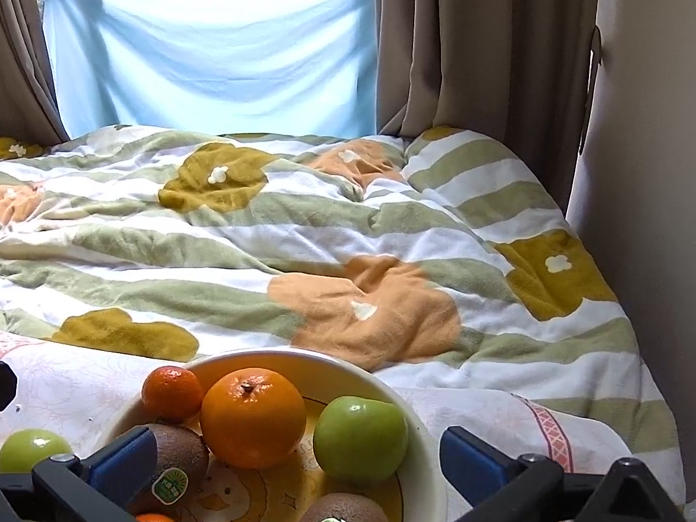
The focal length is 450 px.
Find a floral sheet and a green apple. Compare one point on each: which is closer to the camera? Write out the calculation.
Floral sheet: at (62, 389), depth ≈ 32.0 cm
Green apple: at (360, 439), depth ≈ 23.0 cm
Depths: 23.0 < 32.0
Closer: green apple
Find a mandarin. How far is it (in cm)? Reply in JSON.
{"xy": [172, 392], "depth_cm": 25.4}
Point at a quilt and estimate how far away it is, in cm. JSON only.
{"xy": [228, 245], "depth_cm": 77.0}
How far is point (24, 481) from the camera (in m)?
0.081
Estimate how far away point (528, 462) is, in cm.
9.1
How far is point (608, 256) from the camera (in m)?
0.915
